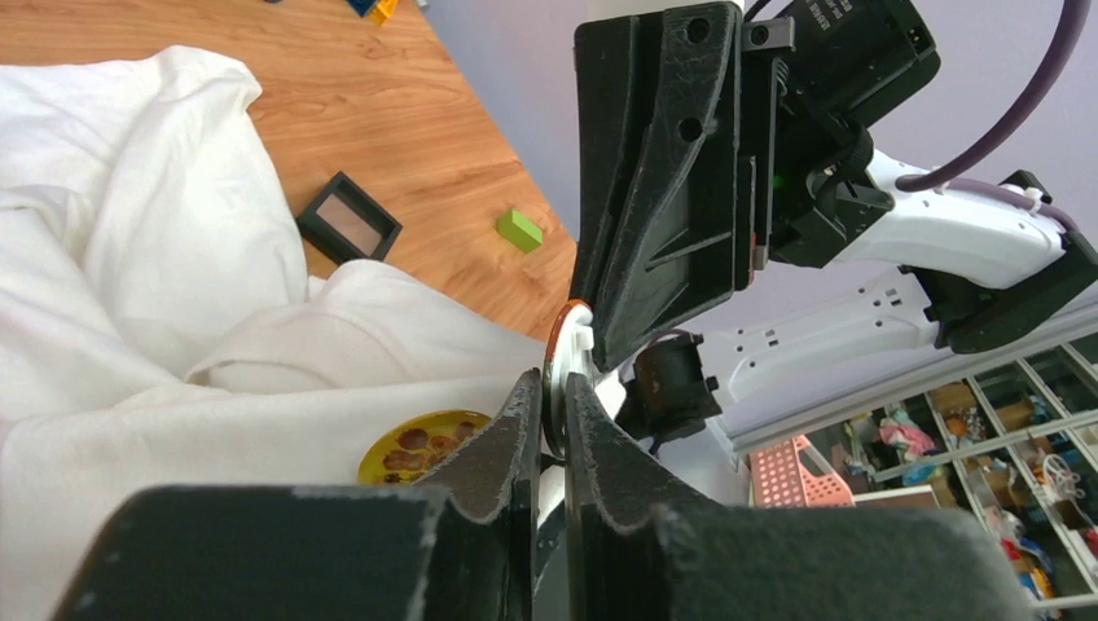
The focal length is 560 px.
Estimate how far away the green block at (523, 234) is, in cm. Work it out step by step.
Physical size ~ 5.6 cm
Opposite edges: (501, 216), (538, 246)
Size in the image = sqrt((538 - 501)**2 + (246 - 216)**2) = 48 px
Distance = focal length * physical size / size in the image = 560 * 5.6 / 48 = 65.3 cm
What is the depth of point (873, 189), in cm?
32.2
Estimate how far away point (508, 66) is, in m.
0.802
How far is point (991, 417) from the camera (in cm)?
435.8
